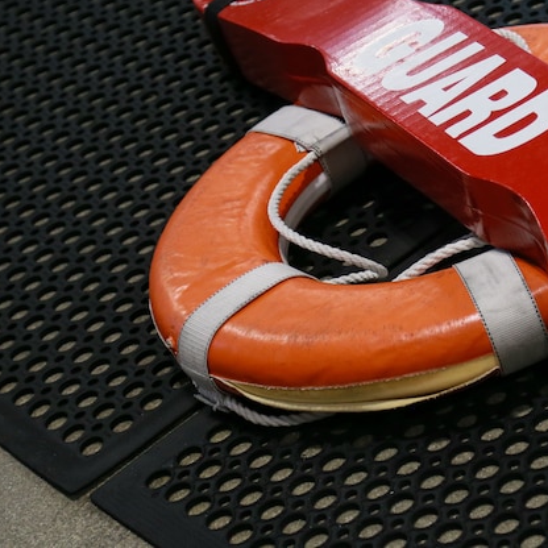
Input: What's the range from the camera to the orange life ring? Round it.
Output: about 182 cm
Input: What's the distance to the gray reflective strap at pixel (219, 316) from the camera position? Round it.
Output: about 187 cm
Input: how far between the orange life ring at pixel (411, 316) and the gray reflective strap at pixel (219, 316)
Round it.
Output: about 19 cm
